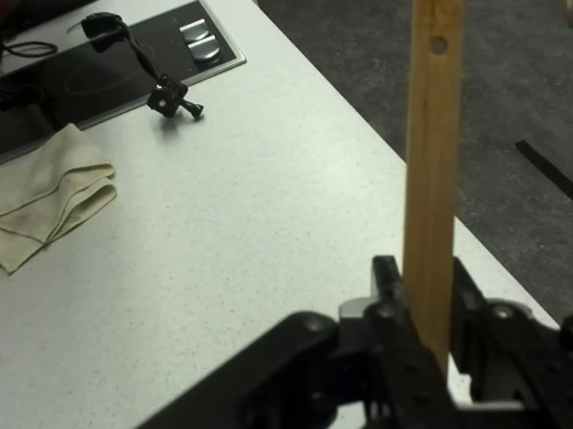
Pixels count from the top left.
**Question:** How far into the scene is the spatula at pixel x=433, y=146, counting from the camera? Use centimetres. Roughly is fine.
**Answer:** 14 cm.

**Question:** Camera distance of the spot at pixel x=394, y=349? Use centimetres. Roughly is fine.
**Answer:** 10 cm.

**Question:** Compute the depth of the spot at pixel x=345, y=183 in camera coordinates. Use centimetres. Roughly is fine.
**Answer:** 47 cm.

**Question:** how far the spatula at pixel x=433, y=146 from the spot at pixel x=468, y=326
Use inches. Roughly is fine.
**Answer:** 2 in.

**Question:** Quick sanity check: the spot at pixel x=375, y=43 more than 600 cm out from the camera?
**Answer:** No.

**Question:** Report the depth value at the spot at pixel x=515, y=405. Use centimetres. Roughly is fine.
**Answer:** 9 cm.

